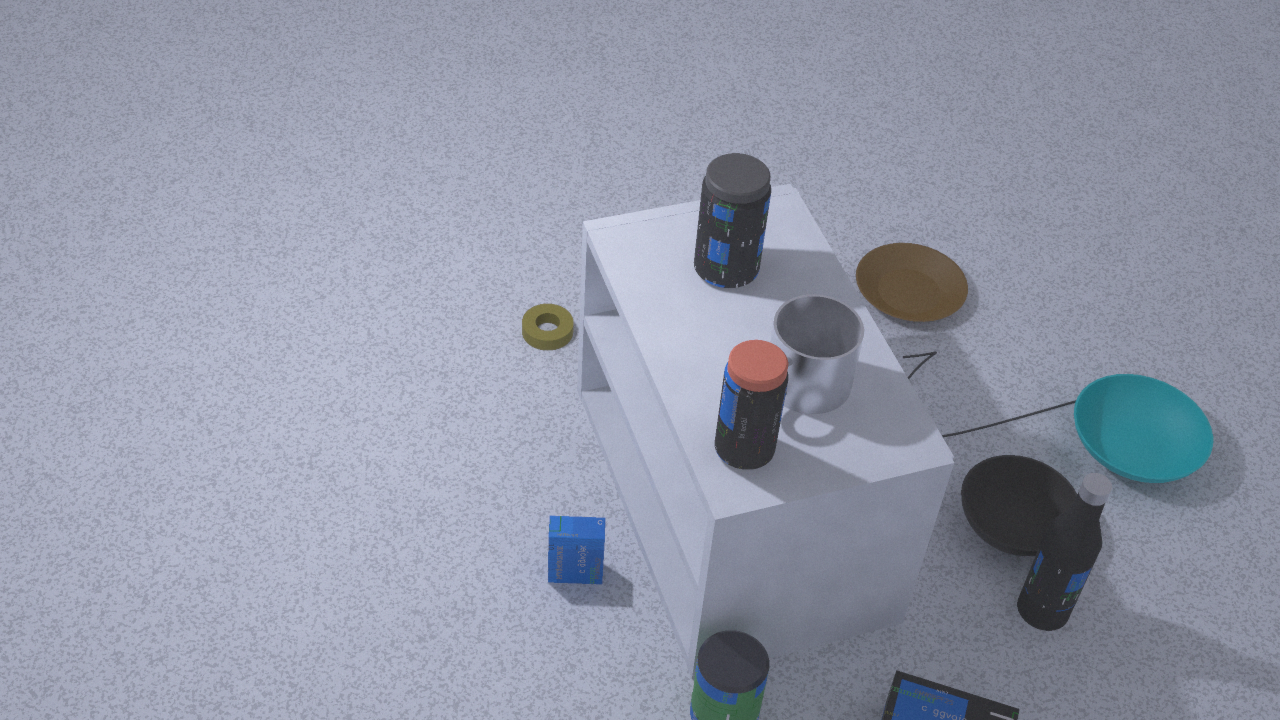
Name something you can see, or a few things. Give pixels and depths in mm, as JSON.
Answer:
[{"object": "bottle", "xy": [1065, 558], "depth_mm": 1651}, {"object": "plate", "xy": [911, 282], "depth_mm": 2117}]

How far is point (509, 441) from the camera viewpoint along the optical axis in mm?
1895

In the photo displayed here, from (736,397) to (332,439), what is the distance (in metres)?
0.646

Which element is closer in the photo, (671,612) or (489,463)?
(671,612)

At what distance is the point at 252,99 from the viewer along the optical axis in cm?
231.7

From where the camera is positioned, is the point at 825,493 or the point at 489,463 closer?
the point at 825,493

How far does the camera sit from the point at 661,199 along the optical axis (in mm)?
2213

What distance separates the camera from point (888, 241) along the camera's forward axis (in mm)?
2177

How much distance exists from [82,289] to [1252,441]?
1.525 meters

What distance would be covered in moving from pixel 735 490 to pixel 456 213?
82.9 centimetres

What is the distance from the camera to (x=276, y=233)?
6.966 feet

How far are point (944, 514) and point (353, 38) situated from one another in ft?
3.995

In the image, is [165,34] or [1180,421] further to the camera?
[165,34]

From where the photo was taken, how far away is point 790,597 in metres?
1.622

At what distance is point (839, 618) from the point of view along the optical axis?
1.690m

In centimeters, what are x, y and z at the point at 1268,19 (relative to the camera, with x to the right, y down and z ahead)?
(106.0, -57.4, 260.2)

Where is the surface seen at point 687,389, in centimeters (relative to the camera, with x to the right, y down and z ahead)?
(4.9, 3.0, 158.1)

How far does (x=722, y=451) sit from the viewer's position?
1.504 meters
